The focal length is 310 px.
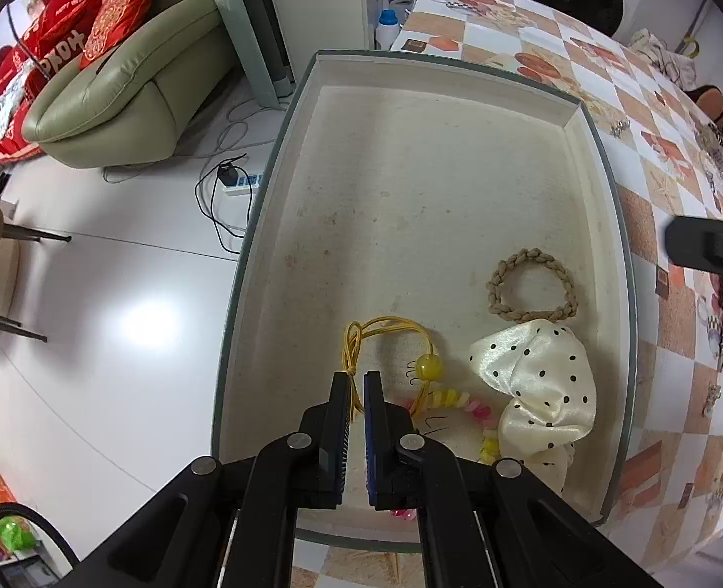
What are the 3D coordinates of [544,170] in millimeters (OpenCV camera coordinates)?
(129, -88, 178)

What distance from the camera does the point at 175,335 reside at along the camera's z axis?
2.566 ft

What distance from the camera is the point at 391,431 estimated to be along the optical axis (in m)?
0.083

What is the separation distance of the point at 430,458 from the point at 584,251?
0.170 meters

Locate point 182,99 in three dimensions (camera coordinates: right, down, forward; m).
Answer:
(-0.501, -0.550, 0.633)

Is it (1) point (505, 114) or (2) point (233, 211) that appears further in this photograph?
(2) point (233, 211)

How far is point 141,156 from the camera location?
718 millimetres

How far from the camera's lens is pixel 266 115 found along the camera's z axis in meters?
0.936

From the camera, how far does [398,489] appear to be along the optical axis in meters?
0.064

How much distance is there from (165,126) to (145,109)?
10.0 cm

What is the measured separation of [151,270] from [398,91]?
3.092ft

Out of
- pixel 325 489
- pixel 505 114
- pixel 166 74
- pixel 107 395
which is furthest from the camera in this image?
pixel 107 395

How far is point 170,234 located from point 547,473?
1059 mm

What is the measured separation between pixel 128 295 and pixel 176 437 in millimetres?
485

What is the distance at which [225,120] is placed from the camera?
940 mm

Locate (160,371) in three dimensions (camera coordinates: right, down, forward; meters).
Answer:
(-0.599, 0.226, 0.761)

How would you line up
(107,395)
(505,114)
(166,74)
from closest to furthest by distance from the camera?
(505,114), (166,74), (107,395)

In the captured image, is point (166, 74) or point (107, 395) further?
point (107, 395)

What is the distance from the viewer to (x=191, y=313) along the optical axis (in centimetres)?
79.4

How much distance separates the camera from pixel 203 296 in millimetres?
803

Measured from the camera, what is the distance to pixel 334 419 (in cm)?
8.6

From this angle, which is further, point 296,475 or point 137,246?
point 137,246

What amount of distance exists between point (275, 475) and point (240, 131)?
3.724 feet
